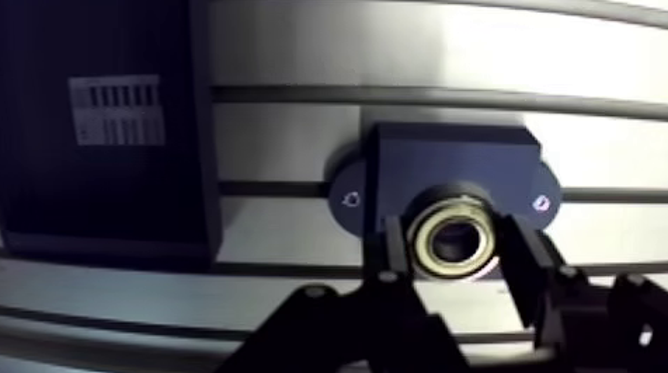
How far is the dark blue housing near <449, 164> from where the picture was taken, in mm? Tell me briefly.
The range from the camera to the dark blue housing near <449, 164> is 237mm.

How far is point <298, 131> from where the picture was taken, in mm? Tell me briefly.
The range from the camera to point <298, 131> is 259mm.

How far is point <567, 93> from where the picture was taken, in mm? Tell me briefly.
The range from the camera to point <567, 93> is 244mm.

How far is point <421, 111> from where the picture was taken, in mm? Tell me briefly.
The range from the camera to point <421, 111> is 253mm.

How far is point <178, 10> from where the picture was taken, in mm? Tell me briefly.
The range from the camera to point <178, 10> is 227mm.

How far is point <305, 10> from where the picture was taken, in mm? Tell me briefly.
The range from the camera to point <305, 10> is 233mm.

